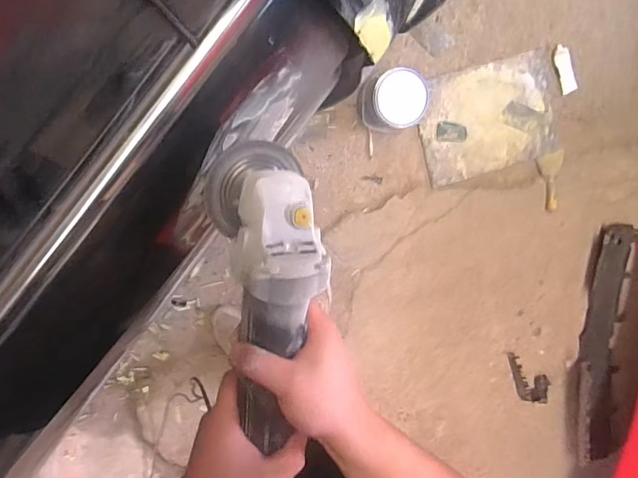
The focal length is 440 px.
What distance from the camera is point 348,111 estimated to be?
4.326 feet

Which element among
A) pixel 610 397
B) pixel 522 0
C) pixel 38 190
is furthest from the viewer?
pixel 610 397

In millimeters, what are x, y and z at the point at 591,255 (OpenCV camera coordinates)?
(922, 55, 1502)

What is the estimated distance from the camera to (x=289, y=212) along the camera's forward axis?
32.9 cm

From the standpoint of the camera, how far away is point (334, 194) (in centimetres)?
142.3

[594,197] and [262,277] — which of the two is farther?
[594,197]

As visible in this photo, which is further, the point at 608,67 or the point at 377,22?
the point at 608,67

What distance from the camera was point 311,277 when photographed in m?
0.33

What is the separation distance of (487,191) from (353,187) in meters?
0.45

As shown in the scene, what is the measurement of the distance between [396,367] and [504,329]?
1.293ft

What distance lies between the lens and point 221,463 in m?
0.37

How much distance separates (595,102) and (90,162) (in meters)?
1.62

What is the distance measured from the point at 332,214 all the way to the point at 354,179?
136 millimetres

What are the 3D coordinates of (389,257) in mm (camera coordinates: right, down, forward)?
(227, 58, 1408)

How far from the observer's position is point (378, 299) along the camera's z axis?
1.42m

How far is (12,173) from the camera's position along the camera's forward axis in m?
0.24

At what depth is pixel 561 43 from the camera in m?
1.40

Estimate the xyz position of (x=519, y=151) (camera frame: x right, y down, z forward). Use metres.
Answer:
(0.649, -0.286, 1.432)

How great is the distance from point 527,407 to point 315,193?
1.10 metres

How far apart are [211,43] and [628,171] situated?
1.66 metres

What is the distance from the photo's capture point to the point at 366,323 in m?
1.42

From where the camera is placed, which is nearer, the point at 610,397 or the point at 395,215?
the point at 395,215

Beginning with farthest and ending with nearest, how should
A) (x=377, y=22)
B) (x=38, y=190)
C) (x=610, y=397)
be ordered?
(x=610, y=397)
(x=377, y=22)
(x=38, y=190)
